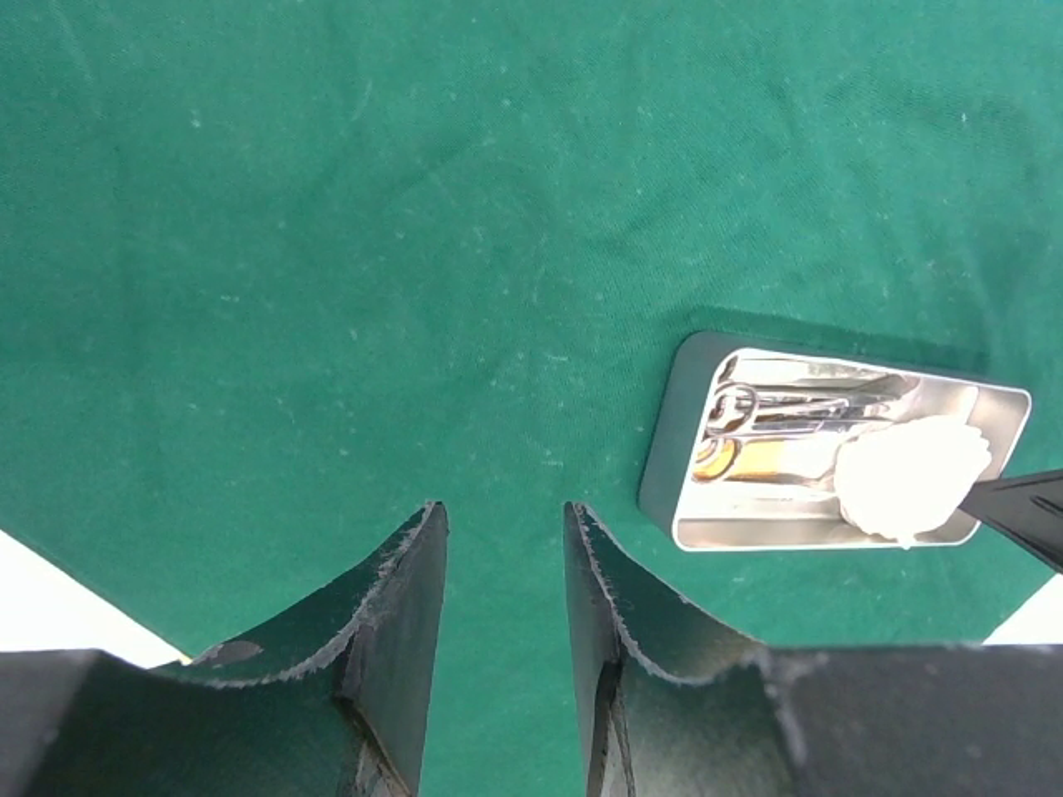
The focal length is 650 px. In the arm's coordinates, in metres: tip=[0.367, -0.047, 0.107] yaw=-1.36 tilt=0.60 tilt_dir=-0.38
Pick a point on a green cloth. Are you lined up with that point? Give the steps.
Green cloth: at (352, 261)
Spot straight below the gripper: (422, 389)
Offset right in the image ≈ -0.020 m
Offset up in the image ≈ 0.045 m
Image right, in the arm's axes = (cos(yaw), sin(yaw)) = (cos(-1.36), sin(-1.36)) = (0.209, -0.978)
Image up, in the arm's axes = (-sin(yaw), cos(yaw)) = (0.978, 0.209)
Move = offset right * image right + offset up * image up = -0.020 * (0.209, -0.978) + 0.045 * (0.978, 0.209) = (0.040, 0.029) m
Target = tip + move = (0.367, -0.047) + (0.040, 0.029) = (0.407, -0.018) m
Distance to move = sqrt(0.040^2 + 0.029^2) = 0.049 m
Lined up (within 0.02 m)? 0.049 >= 0.02, so no
